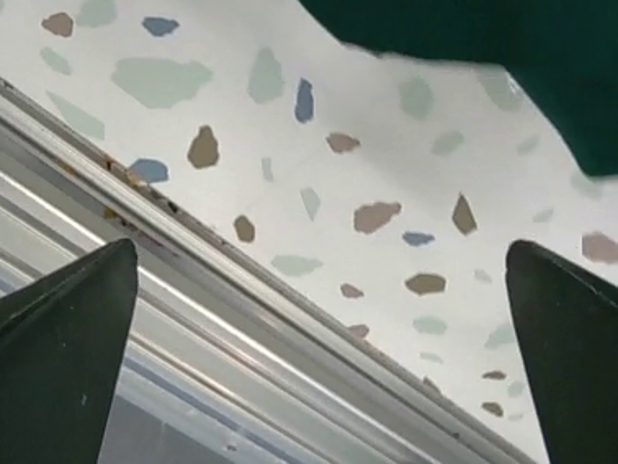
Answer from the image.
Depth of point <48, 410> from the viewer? 10.7 cm
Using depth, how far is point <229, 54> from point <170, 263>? 10.4 cm
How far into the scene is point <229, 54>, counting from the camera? 20.5 cm
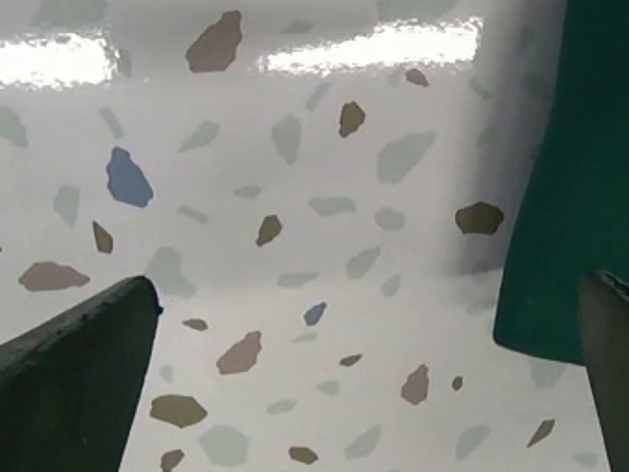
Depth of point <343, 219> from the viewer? 25.5 cm
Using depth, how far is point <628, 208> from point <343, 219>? 9.6 cm
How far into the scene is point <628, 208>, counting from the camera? 21.7 cm
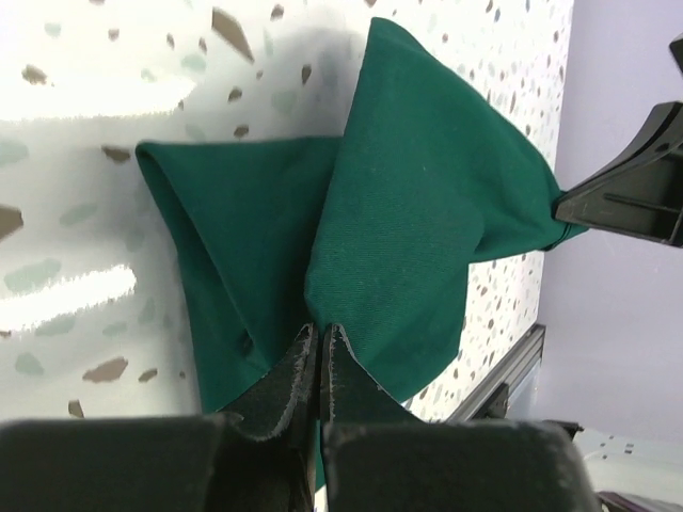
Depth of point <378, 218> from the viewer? 18.4 cm
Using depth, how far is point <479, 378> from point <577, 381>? 33.6 cm
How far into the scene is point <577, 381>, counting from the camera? 83.0 cm
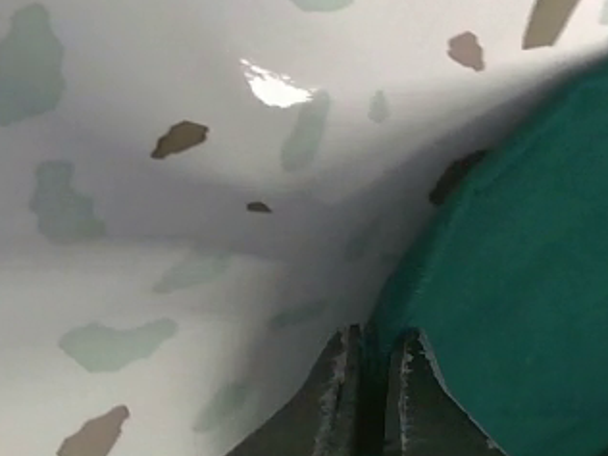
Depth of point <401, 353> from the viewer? 12.5 cm
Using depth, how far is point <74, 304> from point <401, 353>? 6.4 cm
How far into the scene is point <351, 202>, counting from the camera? 15.8 cm
